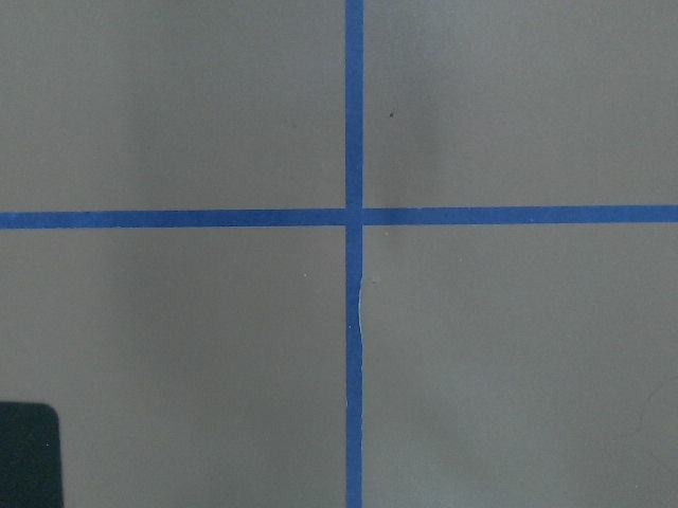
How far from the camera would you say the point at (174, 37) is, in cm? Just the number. 27.3
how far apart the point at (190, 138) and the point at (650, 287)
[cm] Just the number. 28.2
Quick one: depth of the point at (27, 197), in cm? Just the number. 28.8
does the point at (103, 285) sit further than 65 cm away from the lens No
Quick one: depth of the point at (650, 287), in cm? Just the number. 28.6
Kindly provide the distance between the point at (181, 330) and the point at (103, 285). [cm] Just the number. 5.4
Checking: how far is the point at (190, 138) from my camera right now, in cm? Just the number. 28.1
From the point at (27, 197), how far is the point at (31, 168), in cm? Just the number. 1.7
